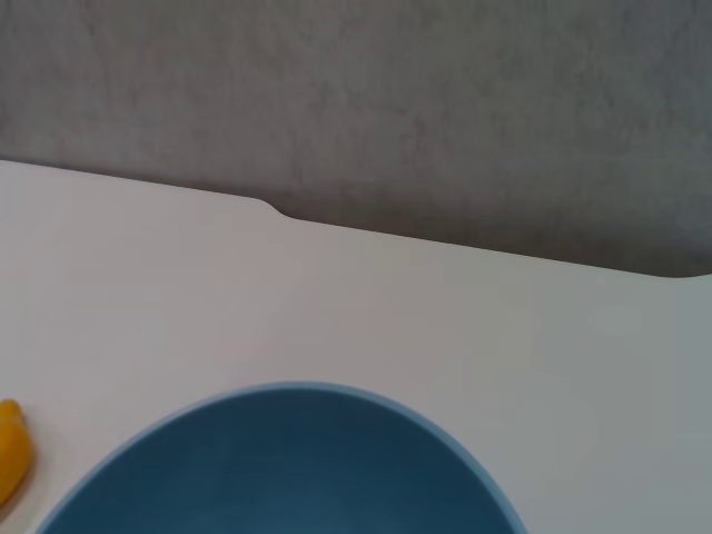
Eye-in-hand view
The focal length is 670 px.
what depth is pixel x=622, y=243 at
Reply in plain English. In this image, the depth of pixel x=622, y=243 is roughly 52.8 centimeters.
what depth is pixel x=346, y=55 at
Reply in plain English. In this image, the depth of pixel x=346, y=55 is roughly 52.9 centimeters.
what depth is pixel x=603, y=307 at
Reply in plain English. In this image, the depth of pixel x=603, y=307 is roughly 46.3 centimeters.
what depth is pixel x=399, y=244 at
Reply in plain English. In this image, the depth of pixel x=399, y=244 is roughly 55.4 centimeters.
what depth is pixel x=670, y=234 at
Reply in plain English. In this image, the depth of pixel x=670, y=234 is roughly 50.9 centimeters.
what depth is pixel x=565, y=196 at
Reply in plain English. In this image, the depth of pixel x=565, y=196 is roughly 52.4 centimeters.
